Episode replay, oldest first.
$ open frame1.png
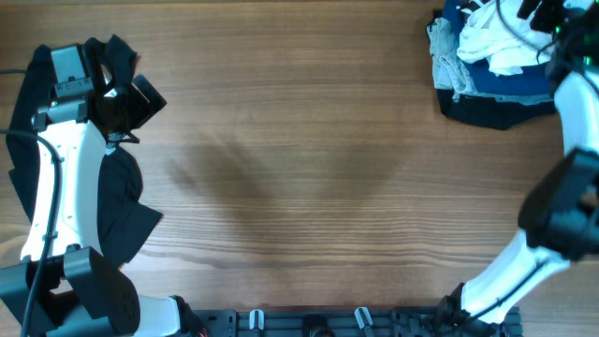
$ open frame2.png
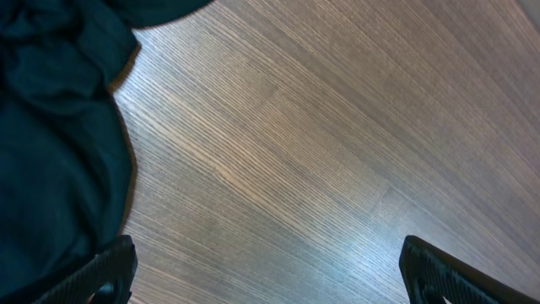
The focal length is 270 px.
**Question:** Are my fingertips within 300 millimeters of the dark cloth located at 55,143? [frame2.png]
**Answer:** yes

